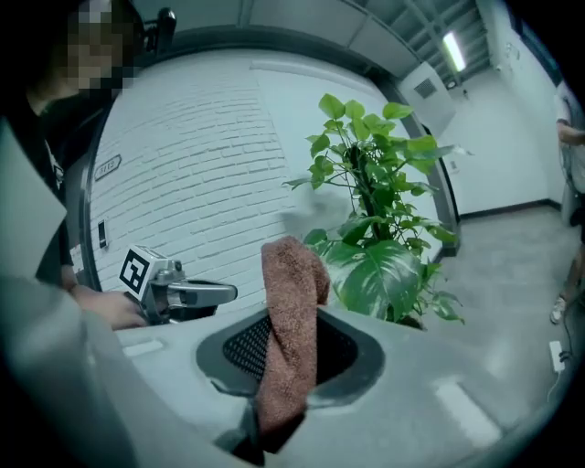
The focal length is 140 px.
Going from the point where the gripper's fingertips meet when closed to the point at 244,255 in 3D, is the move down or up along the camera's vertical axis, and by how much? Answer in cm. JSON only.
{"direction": "down", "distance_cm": 5.7}

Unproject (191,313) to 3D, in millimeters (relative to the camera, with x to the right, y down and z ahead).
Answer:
(-170, 133, 181)

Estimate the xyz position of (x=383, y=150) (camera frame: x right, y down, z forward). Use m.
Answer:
(0.356, -0.330, 0.442)

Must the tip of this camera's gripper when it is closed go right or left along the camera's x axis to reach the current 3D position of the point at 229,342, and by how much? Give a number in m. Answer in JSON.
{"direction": "left", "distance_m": 0.023}

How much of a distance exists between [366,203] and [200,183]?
0.820 meters

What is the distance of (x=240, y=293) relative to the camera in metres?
0.647

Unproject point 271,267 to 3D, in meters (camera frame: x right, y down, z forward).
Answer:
(-0.015, 0.024, 0.096)

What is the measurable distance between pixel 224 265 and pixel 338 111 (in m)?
0.875

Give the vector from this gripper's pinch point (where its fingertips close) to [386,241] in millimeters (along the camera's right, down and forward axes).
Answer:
(271, -30, 244)

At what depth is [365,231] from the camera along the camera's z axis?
13.38 inches

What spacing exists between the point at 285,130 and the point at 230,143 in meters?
0.375

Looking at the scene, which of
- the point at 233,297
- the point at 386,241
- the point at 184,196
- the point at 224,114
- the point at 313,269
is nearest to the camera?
the point at 313,269

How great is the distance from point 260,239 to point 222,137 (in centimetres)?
65.3

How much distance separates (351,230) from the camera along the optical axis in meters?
0.360

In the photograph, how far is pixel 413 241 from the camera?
47.9 centimetres

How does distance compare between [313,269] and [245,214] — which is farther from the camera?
[245,214]

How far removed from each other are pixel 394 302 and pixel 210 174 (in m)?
0.883

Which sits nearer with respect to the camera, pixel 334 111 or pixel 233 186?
pixel 334 111

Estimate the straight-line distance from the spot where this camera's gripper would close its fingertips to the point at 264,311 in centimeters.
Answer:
2.9

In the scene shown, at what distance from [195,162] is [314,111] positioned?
3.239 feet

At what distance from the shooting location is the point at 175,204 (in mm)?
574

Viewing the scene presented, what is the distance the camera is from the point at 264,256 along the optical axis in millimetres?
103

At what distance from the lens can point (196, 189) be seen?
0.615 m

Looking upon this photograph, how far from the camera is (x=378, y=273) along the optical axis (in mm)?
254

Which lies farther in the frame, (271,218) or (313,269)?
(271,218)

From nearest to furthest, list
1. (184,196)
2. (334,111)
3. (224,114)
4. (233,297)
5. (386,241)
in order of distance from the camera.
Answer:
(233,297) → (386,241) → (334,111) → (184,196) → (224,114)

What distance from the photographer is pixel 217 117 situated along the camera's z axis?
66.5 cm
